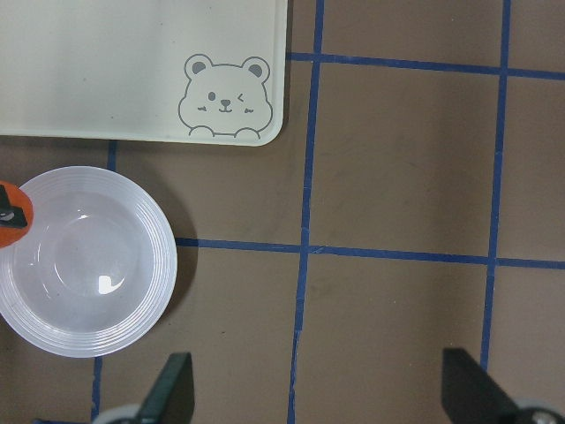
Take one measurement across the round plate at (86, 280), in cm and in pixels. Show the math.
Real size ≈ 22.4 cm
Opposite edges: (88, 167), (88, 356)
Size in the image = 356 - 167 = 189 px
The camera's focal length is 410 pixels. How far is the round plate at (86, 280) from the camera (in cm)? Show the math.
Depth = focal length × real size / size in the image = 410 × 22.4 / 189 = 48.6 cm
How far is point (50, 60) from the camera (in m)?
0.501
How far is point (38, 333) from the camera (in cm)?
48.1
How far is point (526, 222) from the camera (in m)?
0.522
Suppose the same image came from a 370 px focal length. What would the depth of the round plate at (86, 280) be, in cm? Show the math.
Depth = focal length × real size / size in the image = 370 × 22.4 / 189 = 43.9 cm
